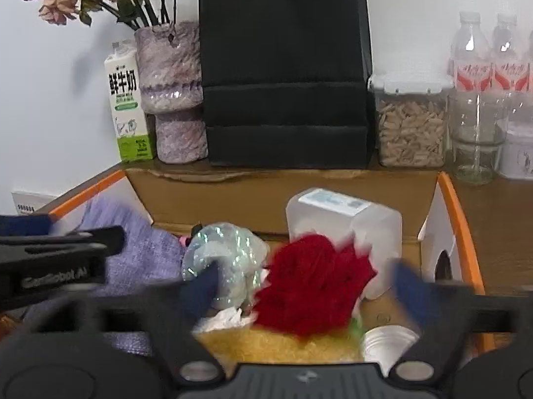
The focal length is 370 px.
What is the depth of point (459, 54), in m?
0.500
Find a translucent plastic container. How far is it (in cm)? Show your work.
Location: (410, 107)
Opposite edges: (377, 121), (446, 121)
Apparent span = 446 - 377 = 69 px
Physical span ≈ 9.7 cm
Depth = focal length · physical span / apparent span = 370 · 9.7 / 69 = 52.0 cm
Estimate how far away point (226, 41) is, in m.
0.518
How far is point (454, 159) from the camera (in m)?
0.472
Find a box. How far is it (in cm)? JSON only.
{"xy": [134, 129], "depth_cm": 63.6}
